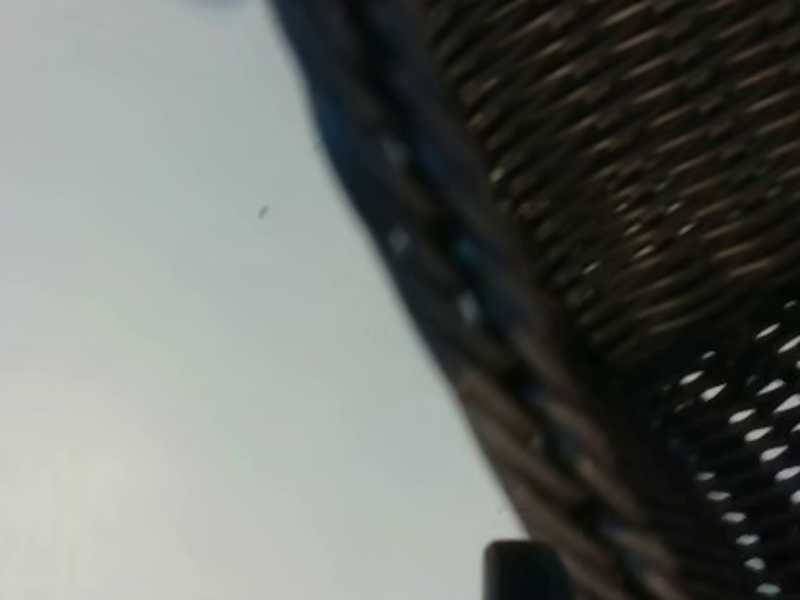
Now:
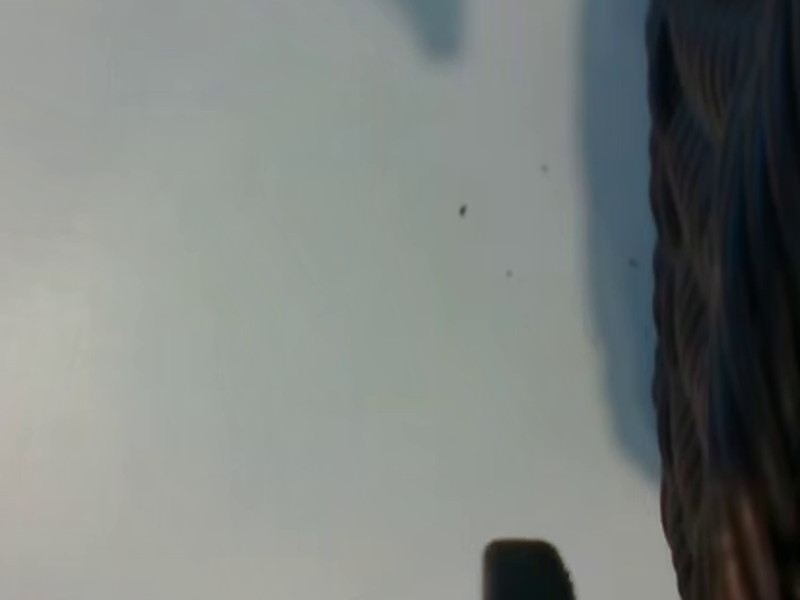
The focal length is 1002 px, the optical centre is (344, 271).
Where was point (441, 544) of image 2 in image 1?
[407, 433]
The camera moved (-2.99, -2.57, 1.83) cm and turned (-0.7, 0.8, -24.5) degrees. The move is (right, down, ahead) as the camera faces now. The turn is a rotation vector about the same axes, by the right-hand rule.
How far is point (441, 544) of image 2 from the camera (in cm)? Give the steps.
Match in image 1: (407, 433)
Lens distortion: small
Corrected for the turn = (407, 433) rotated by (0.7, -0.8, 24.5) degrees = (323, 429)
Disparity in x = 323 − 441 = -118 px
Pixels from centre = 323 − 344 = -21 px
Depth = (focal length × move right − pixels from centre × move ahead) ÷ disparity = (1002 × (-2.99) − (-21) × 1.83) ÷ (-118) = (-2995.98 − (-38.43)) ÷ (-118) = -2957.55 ÷ (-118) = 25.1 cm
